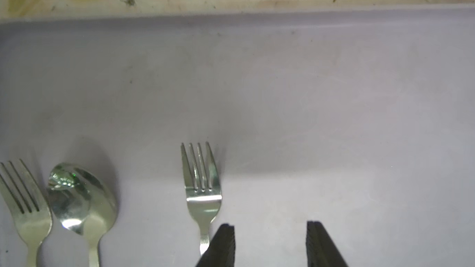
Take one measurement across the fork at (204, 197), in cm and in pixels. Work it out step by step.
Actual size ≈ 2.4 cm
Edge pixels: (186, 200), (221, 195)
Size in the image = sqrt((221 - 186)^2 + (200 - 195)^2) = 35 px
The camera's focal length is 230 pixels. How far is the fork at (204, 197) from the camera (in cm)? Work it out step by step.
Depth = focal length * actual size / size in the image = 230 * 2.4 / 35 = 15.8 cm
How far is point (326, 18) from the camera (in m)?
0.160
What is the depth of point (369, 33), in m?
0.162
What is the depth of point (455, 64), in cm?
16.4
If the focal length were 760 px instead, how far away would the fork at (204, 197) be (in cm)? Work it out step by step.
Depth = focal length * actual size / size in the image = 760 * 2.4 / 35 = 52.1 cm
